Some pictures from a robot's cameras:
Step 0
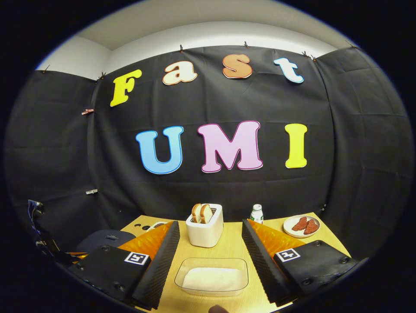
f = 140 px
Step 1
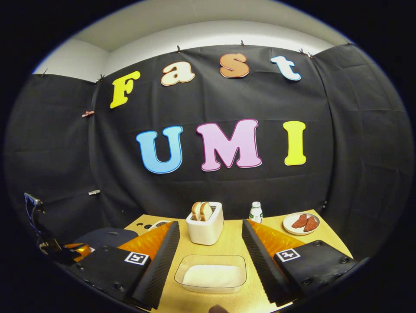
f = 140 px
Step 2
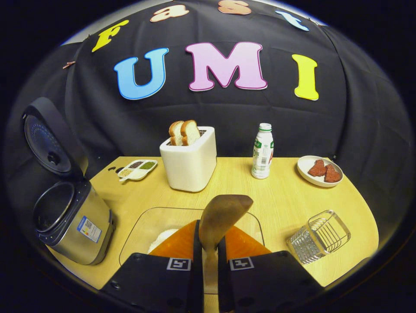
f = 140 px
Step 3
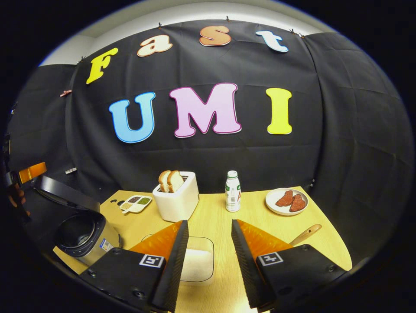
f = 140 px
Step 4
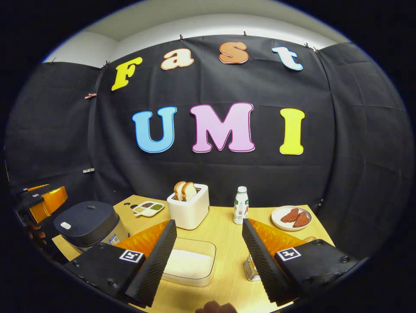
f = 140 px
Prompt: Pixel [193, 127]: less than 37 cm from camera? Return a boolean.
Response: false

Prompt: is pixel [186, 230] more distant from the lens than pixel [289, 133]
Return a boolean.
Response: false

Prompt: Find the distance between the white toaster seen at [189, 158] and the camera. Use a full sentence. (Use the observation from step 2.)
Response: The distance between the lens and the white toaster seen at [189, 158] is 36.8 cm.

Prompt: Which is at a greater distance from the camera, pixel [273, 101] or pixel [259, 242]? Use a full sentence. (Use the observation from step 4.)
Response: Of pixel [273, 101] and pixel [259, 242], the one farther from the camera is pixel [273, 101].

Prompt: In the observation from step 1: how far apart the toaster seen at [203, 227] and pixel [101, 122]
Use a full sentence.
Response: The 3D distance between the toaster seen at [203, 227] and pixel [101, 122] comes to 102.4 cm.

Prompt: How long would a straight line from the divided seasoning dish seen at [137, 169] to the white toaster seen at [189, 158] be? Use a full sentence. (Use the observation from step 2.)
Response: The distance from the divided seasoning dish seen at [137, 169] to the white toaster seen at [189, 158] is 31.7 cm.

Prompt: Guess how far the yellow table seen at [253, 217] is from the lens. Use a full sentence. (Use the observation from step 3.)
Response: The depth of the yellow table seen at [253, 217] is 50.8 cm.

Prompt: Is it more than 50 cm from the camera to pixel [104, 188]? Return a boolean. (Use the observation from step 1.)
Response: true

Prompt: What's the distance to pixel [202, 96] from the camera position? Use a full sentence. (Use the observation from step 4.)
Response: Pixel [202, 96] has a depth from the camera of 77.2 cm.

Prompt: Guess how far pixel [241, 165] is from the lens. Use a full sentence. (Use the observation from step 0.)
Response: Along the camera's viewing axis, pixel [241, 165] is 80.4 cm out.

